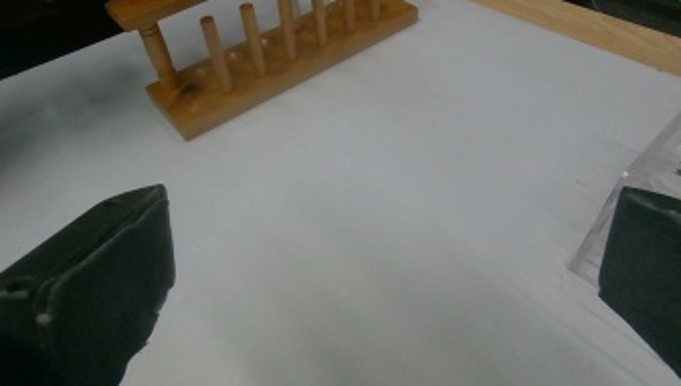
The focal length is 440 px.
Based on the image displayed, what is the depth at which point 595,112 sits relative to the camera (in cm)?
30.9

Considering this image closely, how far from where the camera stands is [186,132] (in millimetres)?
313

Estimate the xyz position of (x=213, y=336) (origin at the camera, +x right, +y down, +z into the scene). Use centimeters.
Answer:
(-6.4, 7.1, 22.1)

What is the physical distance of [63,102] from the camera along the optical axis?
36.5 centimetres

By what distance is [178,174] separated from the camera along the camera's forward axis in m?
0.30

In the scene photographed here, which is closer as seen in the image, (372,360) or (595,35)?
(372,360)

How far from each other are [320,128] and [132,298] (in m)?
0.25

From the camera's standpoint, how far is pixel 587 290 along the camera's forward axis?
0.733 ft

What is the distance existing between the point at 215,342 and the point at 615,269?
7.37 inches

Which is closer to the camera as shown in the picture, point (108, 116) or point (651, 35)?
point (108, 116)

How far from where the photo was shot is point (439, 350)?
20.9cm

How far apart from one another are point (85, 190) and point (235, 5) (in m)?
0.26

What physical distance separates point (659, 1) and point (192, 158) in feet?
6.27

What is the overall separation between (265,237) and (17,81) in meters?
0.31

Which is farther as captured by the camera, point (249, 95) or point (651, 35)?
point (651, 35)

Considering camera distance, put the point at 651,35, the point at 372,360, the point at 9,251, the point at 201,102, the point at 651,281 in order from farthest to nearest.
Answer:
the point at 651,35, the point at 201,102, the point at 9,251, the point at 372,360, the point at 651,281

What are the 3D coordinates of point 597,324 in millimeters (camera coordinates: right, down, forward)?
(123, 63, 212)

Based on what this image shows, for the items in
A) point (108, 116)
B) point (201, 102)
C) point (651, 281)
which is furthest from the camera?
point (108, 116)

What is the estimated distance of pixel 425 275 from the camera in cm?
23.5

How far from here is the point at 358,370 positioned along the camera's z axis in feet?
0.68

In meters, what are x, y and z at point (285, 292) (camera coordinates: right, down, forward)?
(-0.029, 0.052, 0.235)

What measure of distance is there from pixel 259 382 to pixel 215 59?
0.712 feet

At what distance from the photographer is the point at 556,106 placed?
1.038 feet
